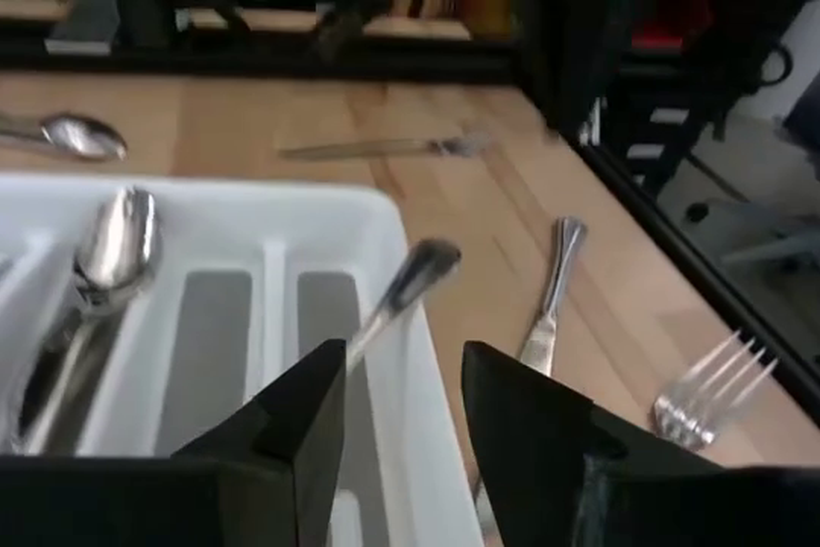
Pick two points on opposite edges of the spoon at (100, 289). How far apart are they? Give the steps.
Actual size: about 12.5 cm
Endpoints: (14, 447), (151, 196)
Size in pixels = sqrt((151 - 14)^2 + (447 - 196)^2) = 286 px
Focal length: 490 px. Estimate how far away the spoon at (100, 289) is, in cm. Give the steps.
Distance from the camera = focal length * actual size / size in pixels = 490 * 12.5 / 286 = 21.4 cm
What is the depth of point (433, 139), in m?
0.406
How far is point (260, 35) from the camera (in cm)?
46.2
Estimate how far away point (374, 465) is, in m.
0.202
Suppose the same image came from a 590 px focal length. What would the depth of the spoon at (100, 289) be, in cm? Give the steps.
Distance from the camera = focal length * actual size / size in pixels = 590 * 12.5 / 286 = 25.8 cm
